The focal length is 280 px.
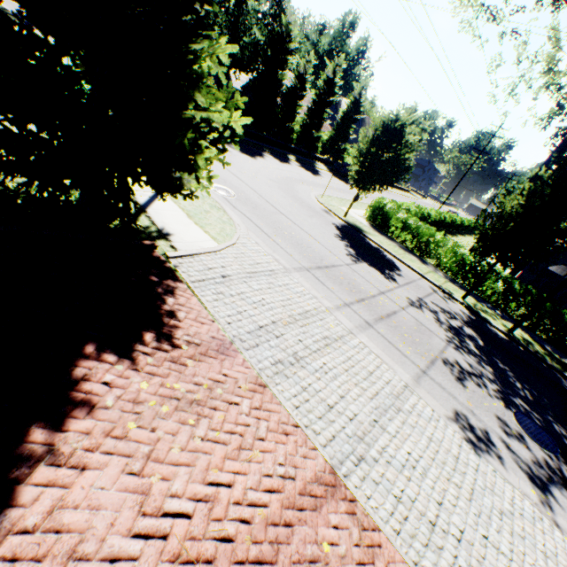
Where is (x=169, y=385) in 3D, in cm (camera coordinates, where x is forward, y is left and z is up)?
(398, 160, -144)

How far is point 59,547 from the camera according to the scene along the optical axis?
2270 mm

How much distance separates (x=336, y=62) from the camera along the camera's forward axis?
31.5m

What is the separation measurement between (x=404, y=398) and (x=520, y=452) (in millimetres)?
3062

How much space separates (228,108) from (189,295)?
4.30 metres

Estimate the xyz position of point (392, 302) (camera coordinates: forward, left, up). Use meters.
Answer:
(10.30, -3.94, -0.69)

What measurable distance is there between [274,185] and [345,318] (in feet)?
38.3

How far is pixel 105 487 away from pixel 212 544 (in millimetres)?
1174

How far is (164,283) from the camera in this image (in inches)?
232

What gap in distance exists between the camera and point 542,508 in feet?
17.6

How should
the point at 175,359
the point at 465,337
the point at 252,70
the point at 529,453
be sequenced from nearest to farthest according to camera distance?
the point at 175,359, the point at 529,453, the point at 465,337, the point at 252,70

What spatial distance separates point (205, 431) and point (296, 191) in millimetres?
16624

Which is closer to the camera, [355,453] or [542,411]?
[355,453]

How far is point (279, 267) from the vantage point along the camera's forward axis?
876 centimetres

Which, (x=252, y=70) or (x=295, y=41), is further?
(x=252, y=70)

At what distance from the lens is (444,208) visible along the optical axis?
3110 inches

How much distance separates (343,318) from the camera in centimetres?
791

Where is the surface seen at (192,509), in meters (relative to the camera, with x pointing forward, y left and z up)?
(2.94, 0.94, -2.34)

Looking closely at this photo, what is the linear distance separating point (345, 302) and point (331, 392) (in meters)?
3.76

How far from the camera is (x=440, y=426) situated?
598 centimetres

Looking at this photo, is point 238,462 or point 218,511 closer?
point 218,511

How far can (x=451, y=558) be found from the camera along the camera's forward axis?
12.9 ft

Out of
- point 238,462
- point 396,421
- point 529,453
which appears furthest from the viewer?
point 529,453
